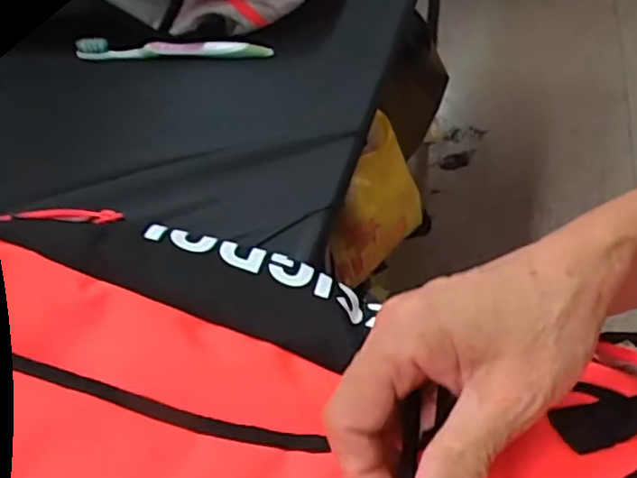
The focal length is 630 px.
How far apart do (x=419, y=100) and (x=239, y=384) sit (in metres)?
0.862

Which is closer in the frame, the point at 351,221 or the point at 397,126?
the point at 351,221

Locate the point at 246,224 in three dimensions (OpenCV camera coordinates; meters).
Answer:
(-0.049, -0.010, 0.434)

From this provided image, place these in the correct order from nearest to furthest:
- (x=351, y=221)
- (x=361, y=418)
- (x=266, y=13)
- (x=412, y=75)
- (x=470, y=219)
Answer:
1. (x=361, y=418)
2. (x=266, y=13)
3. (x=351, y=221)
4. (x=412, y=75)
5. (x=470, y=219)

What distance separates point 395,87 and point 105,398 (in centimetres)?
76.7

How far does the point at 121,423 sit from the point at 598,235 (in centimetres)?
21.7

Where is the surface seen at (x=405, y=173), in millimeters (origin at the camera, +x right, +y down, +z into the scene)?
(108, -81, 784)

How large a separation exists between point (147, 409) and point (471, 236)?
145.5 centimetres

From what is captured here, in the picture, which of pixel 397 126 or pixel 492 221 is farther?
pixel 492 221

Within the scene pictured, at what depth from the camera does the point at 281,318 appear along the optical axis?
0.349 metres

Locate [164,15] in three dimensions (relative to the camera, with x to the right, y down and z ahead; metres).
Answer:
(-0.152, -0.220, 0.621)

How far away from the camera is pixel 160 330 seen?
12.85 inches

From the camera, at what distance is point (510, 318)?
0.226m

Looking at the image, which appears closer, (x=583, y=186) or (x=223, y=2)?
(x=223, y=2)

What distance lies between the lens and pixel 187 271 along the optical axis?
0.357 metres

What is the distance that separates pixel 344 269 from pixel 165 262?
0.494 meters

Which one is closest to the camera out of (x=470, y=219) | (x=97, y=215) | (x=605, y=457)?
(x=605, y=457)

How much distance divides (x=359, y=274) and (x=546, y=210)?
35.60 inches

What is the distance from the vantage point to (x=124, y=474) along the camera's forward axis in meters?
0.261

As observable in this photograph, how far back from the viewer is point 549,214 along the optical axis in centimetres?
159.3

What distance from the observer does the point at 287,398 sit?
313mm

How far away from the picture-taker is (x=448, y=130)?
166.0 cm

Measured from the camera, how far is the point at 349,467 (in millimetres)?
226
